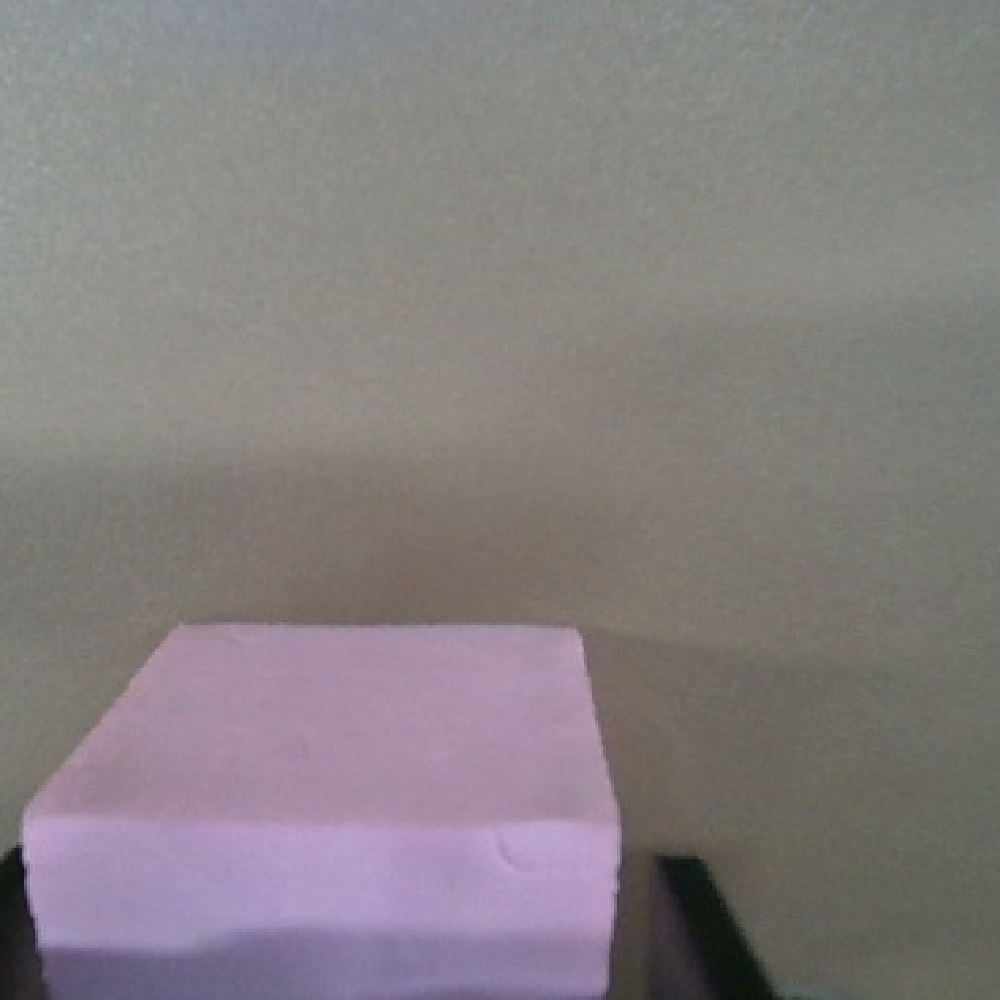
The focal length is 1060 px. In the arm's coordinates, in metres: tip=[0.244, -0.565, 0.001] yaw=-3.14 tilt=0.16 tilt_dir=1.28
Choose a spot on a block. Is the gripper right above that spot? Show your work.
Block: at (322, 800)
Spot straight below the gripper: (358, 912)
Error right in the picture ≈ 0.002 m
Error up in the picture ≈ 0.043 m
Picture right, in the arm's axes = (cos(yaw), sin(yaw)) = (cos(-3.14), sin(-3.14)) = (-1.000, -0.002)
Picture up, in the arm's axes = (-sin(yaw), cos(yaw)) = (0.002, -1.000)
Move = error right × picture right + error up × picture up = 0.002 × (-1.000, -0.002) + 0.043 × (0.002, -1.000) = (-0.002, -0.043) m
Target = tip + move = (0.244, -0.565) + (-0.002, -0.043) = (0.242, -0.608) m
Length of the move = √((-0.002)² + (-0.043)²) = 0.043 m
Lined up (within 0.02 m)? 0.043 ≥ 0.02, so no
